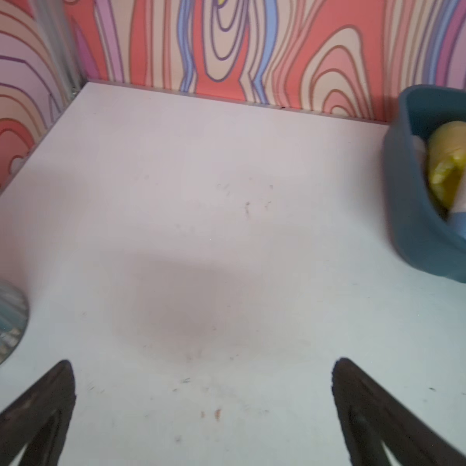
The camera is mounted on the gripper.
[request] How far to go forward till I'm level with the dark teal storage box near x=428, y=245?
A. 3.2 inches
B. 5.8 inches
[reply] B
[request] Align with the dark teal storage box: left or right?
A. left
B. right
[reply] B
